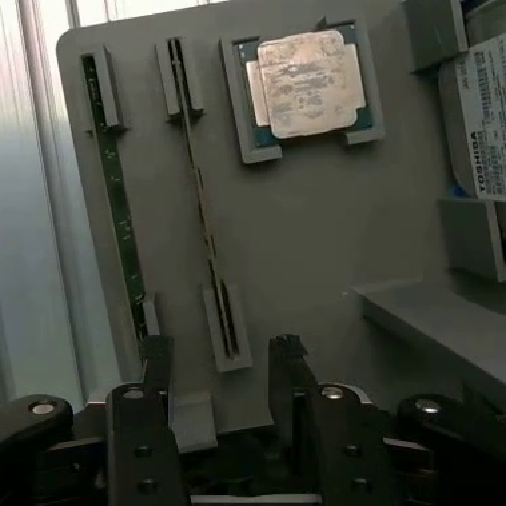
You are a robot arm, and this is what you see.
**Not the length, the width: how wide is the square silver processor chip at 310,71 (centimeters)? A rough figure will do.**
4 centimeters

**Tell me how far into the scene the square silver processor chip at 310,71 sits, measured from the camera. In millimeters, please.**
227 millimeters

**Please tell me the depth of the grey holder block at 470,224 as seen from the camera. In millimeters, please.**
222 millimeters

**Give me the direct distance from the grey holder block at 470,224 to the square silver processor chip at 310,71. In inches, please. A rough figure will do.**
4 inches

